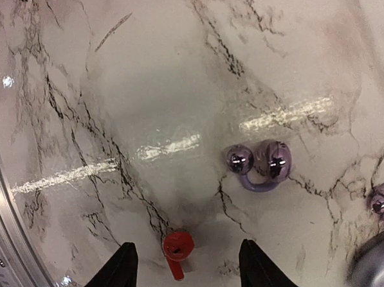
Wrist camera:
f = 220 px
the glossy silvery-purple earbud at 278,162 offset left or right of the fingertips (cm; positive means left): -3.7
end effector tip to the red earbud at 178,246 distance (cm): 1.6
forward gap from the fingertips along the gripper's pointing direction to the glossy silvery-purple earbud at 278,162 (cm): 1.4
